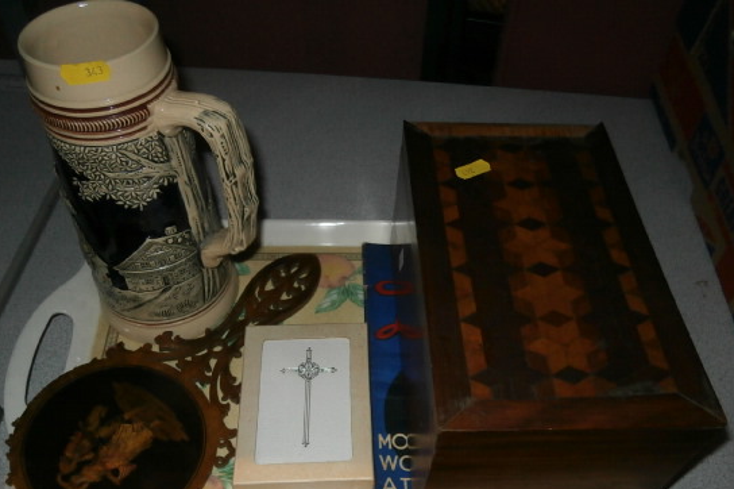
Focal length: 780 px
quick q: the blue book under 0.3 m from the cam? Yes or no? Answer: No
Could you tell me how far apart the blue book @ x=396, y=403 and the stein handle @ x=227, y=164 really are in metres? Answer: Roughly 0.19 m
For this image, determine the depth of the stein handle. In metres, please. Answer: Roughly 0.44 m
